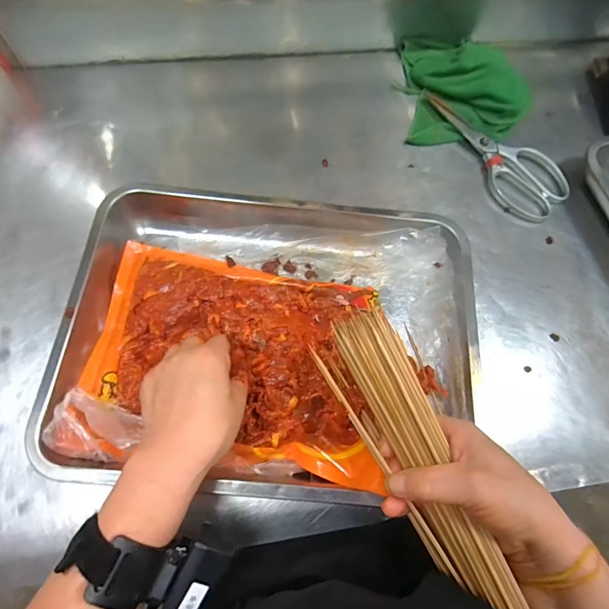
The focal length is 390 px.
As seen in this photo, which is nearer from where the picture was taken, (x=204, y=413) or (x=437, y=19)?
(x=204, y=413)

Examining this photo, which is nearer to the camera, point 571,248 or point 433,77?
point 571,248

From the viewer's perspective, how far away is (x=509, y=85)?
0.53 meters

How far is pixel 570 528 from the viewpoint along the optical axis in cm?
24.5

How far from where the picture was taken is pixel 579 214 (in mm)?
535

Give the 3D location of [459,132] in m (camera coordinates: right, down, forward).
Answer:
(0.208, -0.232, 0.527)

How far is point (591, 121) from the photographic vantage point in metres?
0.58

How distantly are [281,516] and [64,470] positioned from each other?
0.19m

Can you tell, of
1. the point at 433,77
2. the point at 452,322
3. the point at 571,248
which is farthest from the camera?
the point at 433,77

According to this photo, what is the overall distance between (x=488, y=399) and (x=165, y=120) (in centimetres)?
51.7

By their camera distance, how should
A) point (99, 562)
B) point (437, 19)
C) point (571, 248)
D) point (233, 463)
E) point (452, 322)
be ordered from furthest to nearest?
point (437, 19) > point (571, 248) > point (452, 322) > point (233, 463) > point (99, 562)

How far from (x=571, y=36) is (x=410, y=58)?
11.85 inches

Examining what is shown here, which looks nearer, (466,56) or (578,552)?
(578,552)

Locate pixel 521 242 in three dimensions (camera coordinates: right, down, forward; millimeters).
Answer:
(266, -76, 479)

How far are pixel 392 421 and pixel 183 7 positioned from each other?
56.8cm

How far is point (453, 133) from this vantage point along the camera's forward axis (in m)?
0.53

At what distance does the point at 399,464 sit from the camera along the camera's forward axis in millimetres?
284

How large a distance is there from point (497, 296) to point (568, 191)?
19.7cm

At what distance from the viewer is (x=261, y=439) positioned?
354 millimetres

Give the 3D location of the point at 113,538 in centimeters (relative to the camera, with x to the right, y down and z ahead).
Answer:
(-11.6, 14.3, 23.9)

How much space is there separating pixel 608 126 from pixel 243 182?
0.53 meters

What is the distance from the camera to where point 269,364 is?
372 mm

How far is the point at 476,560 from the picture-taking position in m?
0.26
